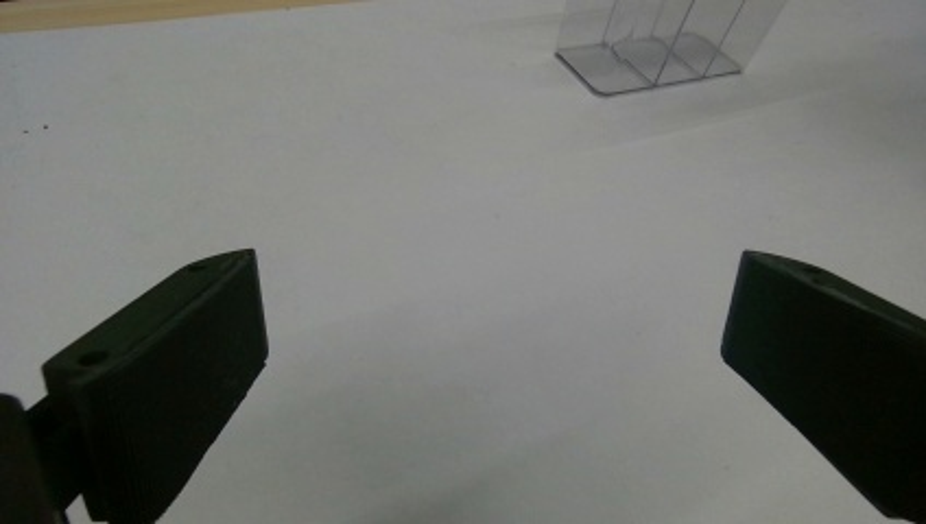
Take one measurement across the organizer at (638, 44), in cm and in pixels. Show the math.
Actual span ≈ 13.2 cm
Opposite edges: (558, 48), (756, 48)
Span in the image = 756 - 558 = 198 px
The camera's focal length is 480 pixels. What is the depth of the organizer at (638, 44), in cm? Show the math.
Distance = focal length * actual span / span in the image = 480 * 13.2 / 198 = 32.0 cm
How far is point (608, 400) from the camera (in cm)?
17.3
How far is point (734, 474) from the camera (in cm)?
16.0
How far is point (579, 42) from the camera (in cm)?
32.8
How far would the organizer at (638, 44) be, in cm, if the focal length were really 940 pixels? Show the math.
Distance = focal length * actual span / span in the image = 940 * 13.2 / 198 = 62.7 cm
